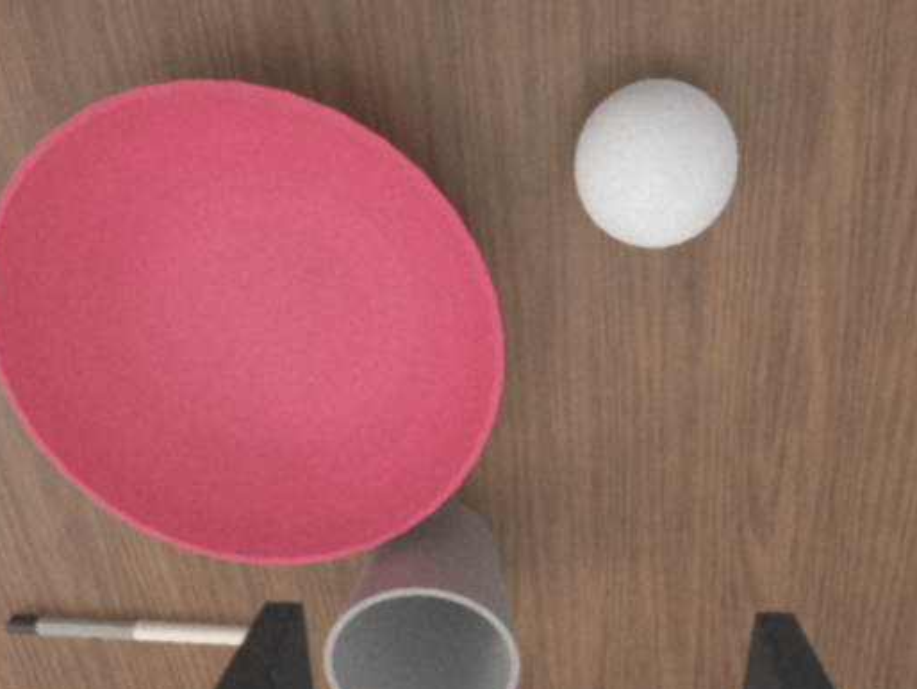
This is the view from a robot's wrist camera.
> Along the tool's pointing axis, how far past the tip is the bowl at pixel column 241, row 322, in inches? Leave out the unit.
9.3
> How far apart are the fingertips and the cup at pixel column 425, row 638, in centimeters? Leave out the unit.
27.9
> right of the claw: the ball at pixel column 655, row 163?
Yes
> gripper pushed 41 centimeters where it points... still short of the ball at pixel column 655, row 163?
No
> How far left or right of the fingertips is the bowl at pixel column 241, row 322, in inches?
left: 4.7
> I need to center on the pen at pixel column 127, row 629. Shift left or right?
left
